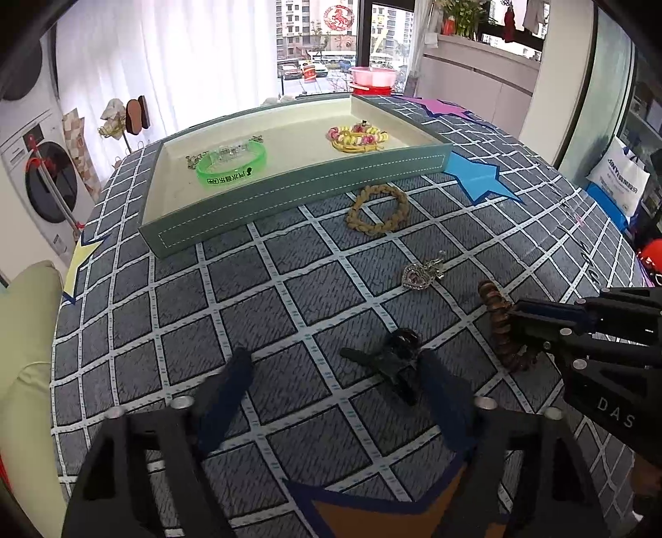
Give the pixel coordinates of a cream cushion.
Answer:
[20, 373]

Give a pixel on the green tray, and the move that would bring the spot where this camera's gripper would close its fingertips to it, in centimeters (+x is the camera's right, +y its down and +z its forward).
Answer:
(289,195), offset (-3.2, -10.0, 5.0)

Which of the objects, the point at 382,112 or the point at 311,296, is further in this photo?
the point at 382,112

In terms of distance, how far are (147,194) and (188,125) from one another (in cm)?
173.1

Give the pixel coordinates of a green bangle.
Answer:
(231, 164)

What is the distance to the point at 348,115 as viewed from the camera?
333 mm

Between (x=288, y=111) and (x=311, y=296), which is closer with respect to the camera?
(x=311, y=296)

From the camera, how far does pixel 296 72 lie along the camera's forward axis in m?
1.431

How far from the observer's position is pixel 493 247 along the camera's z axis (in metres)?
0.174

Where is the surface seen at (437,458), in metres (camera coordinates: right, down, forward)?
(0.049, 0.084, 0.094)

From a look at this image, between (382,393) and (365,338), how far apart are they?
1.22 inches

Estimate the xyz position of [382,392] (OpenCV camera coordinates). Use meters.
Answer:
(0.024, 0.053, 0.115)

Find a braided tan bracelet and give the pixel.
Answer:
(378, 204)

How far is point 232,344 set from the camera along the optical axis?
0.420 ft

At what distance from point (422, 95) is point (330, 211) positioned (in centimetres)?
225.4

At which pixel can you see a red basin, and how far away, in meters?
[372,79], 1.389 meters

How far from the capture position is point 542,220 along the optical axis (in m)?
0.204

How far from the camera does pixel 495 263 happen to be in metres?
0.164

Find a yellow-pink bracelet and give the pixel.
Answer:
(357, 138)

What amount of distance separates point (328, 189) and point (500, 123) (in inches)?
67.34

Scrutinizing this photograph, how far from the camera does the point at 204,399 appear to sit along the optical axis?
0.235ft

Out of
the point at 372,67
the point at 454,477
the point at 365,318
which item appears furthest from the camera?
the point at 372,67

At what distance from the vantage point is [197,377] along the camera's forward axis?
0.116 m
